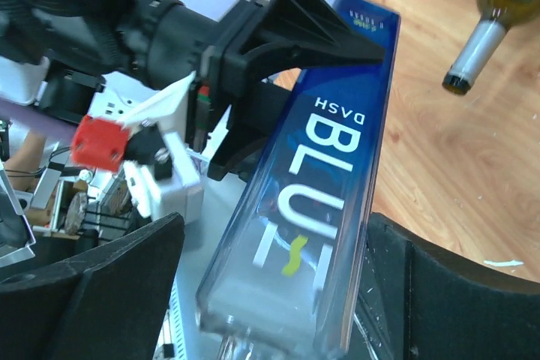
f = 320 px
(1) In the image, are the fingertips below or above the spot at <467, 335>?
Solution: above
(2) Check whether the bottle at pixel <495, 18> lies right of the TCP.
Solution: yes
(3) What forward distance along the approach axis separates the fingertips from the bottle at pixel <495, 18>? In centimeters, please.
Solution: 24.0 cm
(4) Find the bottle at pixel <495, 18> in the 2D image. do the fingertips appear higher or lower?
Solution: lower
